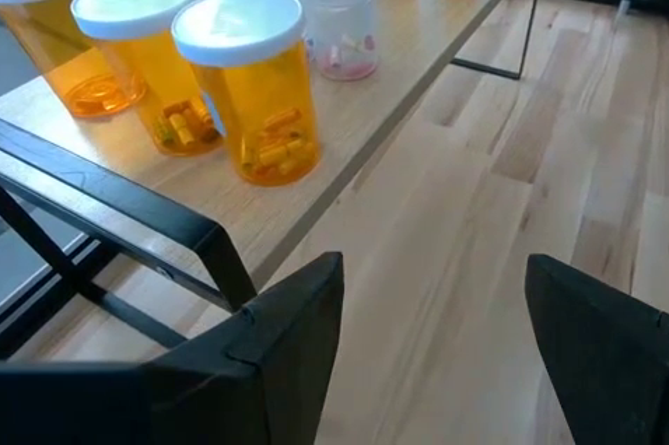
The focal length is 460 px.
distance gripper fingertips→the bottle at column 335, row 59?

15.7 cm away.

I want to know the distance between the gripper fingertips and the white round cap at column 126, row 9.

roughly 14.7 cm

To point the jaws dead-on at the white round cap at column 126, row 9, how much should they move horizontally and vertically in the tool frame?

Move 10.9 cm left and 6.4 cm up.

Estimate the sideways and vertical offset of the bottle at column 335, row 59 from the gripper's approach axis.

It's 4.5 cm left and 4.2 cm up in the gripper's frame.

